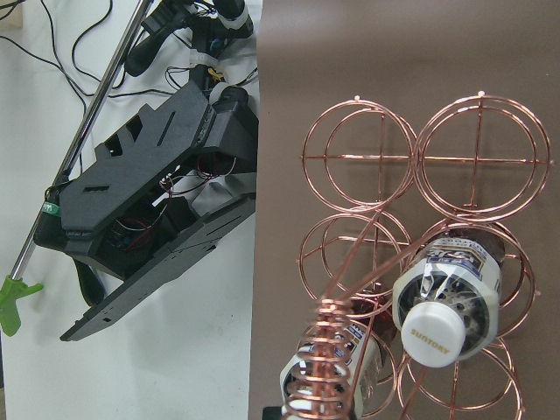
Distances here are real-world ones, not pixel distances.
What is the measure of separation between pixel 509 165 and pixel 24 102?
0.852m

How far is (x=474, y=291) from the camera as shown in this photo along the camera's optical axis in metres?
0.251

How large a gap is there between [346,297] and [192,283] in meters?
0.410

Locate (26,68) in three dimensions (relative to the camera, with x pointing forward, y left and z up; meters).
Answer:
(0.791, 0.496, 0.281)

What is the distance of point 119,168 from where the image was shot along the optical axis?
0.520 meters

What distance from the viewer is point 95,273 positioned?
29.95 inches

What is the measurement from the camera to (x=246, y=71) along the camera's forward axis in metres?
0.595

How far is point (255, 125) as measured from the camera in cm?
53.4

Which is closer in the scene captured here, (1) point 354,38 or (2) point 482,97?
(2) point 482,97

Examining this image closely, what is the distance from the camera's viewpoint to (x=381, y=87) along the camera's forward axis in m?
0.419

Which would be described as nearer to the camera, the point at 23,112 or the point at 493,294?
the point at 493,294

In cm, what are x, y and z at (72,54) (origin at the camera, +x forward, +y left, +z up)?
(74.0, 38.0, 28.8)

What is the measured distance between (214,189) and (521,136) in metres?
0.409

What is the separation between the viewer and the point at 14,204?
841 mm

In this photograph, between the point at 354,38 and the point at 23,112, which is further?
the point at 23,112

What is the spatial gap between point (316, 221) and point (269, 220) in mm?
59

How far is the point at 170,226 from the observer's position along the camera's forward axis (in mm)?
606

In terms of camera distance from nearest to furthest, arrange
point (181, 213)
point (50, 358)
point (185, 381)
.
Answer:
1. point (181, 213)
2. point (185, 381)
3. point (50, 358)

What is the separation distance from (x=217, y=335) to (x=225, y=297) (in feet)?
0.222

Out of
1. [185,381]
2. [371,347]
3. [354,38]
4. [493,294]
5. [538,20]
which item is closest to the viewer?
[493,294]

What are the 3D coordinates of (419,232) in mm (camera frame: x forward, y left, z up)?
(417, -143, -20)

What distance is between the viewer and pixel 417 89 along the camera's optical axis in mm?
406

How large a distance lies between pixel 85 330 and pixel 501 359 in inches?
22.02
